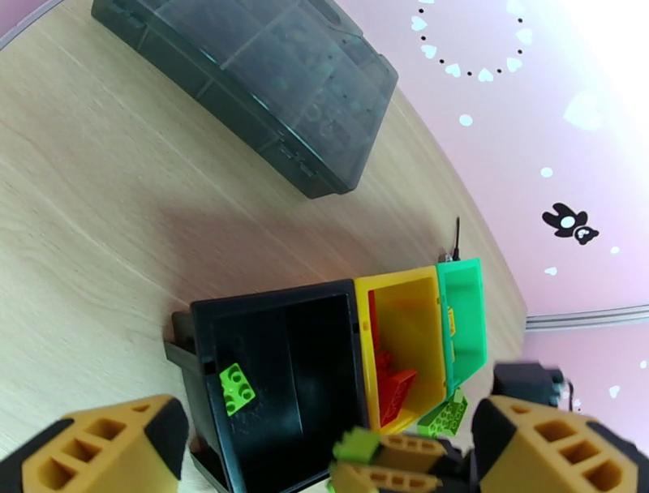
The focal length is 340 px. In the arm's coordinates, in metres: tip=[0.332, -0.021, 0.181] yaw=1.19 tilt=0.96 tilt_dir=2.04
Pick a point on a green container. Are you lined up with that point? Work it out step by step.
Green container: at (470, 320)
Going straight down, the gripper lands at: (200, 370)
Error right in the picture ~ 0.356 m
Error up in the picture ~ 0.020 m
Picture right, in the arm's axes = (cos(yaw), sin(yaw)) = (cos(1.19), sin(1.19)) = (0.372, 0.928)
Picture up, in the arm's axes = (-sin(yaw), cos(yaw)) = (-0.928, 0.372)
Move = error right * picture right + error up * picture up = 0.356 * (0.372, 0.928) + 0.020 * (-0.928, 0.372) = (0.114, 0.338) m
Goal = tip + move = (0.332, -0.021) + (0.114, 0.338) = (0.446, 0.317) m
Distance to move = sqrt(0.114**2 + 0.338**2) = 0.357 m
Lined up (within 0.02 m)? 0.357 >= 0.02, so no
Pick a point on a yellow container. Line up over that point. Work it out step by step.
Yellow container: at (409, 310)
Going straight down, the gripper lands at: (200, 370)
Error right in the picture ~ 0.230 m
Error up in the picture ~ 0.035 m
Picture right, in the arm's axes = (cos(yaw), sin(yaw)) = (cos(1.19), sin(1.19)) = (0.372, 0.928)
Picture up, in the arm's axes = (-sin(yaw), cos(yaw)) = (-0.928, 0.372)
Move = error right * picture right + error up * picture up = 0.230 * (0.372, 0.928) + 0.035 * (-0.928, 0.372) = (0.053, 0.226) m
Goal = tip + move = (0.332, -0.021) + (0.053, 0.226) = (0.385, 0.205) m
Distance to move = sqrt(0.053**2 + 0.226**2) = 0.232 m
Lined up before the move (within 0.02 m)? 0.232 >= 0.02, so no
